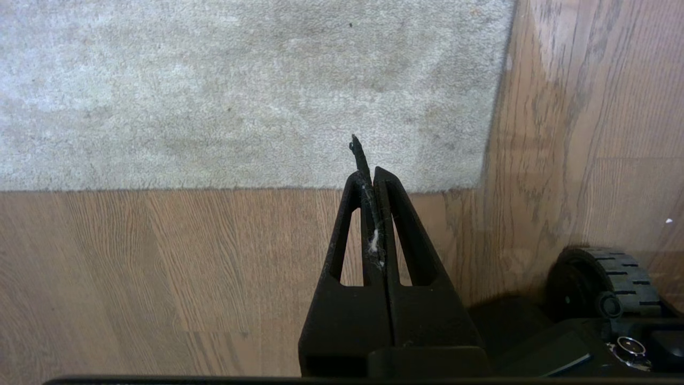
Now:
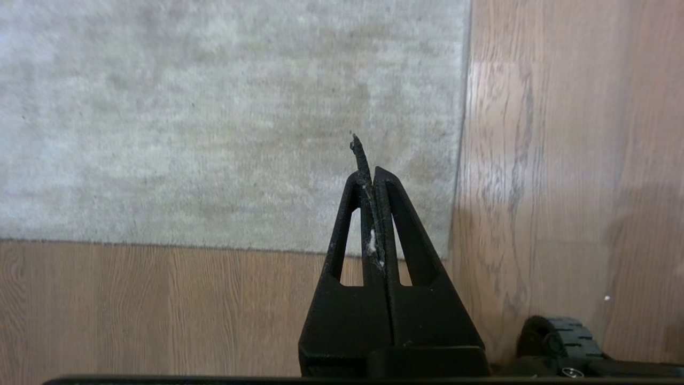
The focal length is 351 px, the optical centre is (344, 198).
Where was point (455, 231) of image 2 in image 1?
[491, 153]
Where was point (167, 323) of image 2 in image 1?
[163, 267]
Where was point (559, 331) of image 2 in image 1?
[609, 275]
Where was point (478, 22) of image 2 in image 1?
out of view
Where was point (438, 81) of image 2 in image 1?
out of view
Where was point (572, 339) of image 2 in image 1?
[625, 286]
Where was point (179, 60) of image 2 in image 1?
out of view
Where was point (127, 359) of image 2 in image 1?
[133, 300]
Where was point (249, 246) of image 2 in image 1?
[235, 185]
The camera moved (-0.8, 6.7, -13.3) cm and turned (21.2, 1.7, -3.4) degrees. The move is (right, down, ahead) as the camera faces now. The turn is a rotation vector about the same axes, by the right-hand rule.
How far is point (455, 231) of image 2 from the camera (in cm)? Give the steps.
Same point in image 1: (491, 153)
Lens distortion: small
Corrected for the turn = (491, 153) rotated by (-21.2, -1.7, 3.4) degrees = (481, 293)
Shift in y = 293 − 231 = 62 px
Pixels from centre = 293 − 198 = 95 px
Depth = (focal length × move down − pixels from centre × move ahead) ÷ shift = (351 × 6.7 − 95 × (-13.3)) ÷ 62 = (2351.7 − (-1263.5)) ÷ 62 = 3615.2 ÷ 62 = 58.3 cm
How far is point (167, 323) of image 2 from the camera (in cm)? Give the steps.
Same point in image 1: (163, 267)
Lens distortion: small
Corrected for the turn = (163, 267) rotated by (-21.2, -1.7, 3.4) degrees = (111, 409)
Shift in y = 409 − 323 = 86 px
Pixels from centre = 409 − 198 = 211 px
Depth = (focal length × move down − pixels from centre × move ahead) ÷ shift = (351 × 6.7 − 211 × (-13.3)) ÷ 86 = (2351.7 − (-2806.3)) ÷ 86 = 5158 ÷ 86 = 60.0 cm
